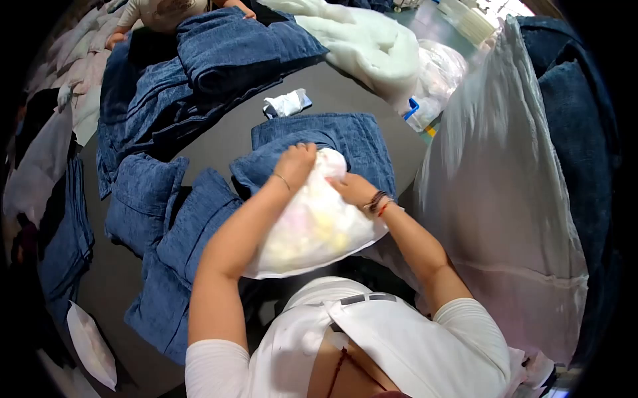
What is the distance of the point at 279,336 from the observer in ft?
0.654

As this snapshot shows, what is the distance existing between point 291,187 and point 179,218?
0.295 meters

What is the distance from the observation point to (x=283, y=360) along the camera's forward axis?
17.3 cm

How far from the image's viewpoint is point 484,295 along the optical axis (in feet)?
0.875

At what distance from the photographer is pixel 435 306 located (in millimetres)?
257

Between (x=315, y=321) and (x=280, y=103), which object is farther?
(x=280, y=103)

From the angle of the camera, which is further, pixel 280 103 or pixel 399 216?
pixel 280 103

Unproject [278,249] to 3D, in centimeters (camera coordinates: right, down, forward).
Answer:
(-7.1, 7.9, 38.0)

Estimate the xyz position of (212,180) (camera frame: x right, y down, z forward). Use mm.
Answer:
(-273, -72, 486)

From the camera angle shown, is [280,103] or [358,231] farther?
[280,103]

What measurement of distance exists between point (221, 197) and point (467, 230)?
21.32 inches

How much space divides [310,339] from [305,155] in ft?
1.080

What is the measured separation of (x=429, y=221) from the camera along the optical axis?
0.507 m

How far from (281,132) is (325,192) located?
29.3cm

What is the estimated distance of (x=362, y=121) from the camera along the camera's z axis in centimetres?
66.2

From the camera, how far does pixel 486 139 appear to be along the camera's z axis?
0.754 feet

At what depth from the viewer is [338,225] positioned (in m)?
0.389

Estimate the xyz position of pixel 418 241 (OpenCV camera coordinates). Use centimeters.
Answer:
(19.4, 6.3, 35.2)

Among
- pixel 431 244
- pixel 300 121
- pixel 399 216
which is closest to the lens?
pixel 431 244

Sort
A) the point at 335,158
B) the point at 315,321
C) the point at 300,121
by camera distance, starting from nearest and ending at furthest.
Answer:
the point at 315,321 → the point at 335,158 → the point at 300,121

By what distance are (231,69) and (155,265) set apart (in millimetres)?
619

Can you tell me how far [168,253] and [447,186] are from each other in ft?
2.219

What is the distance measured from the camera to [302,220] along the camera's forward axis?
15.56 inches
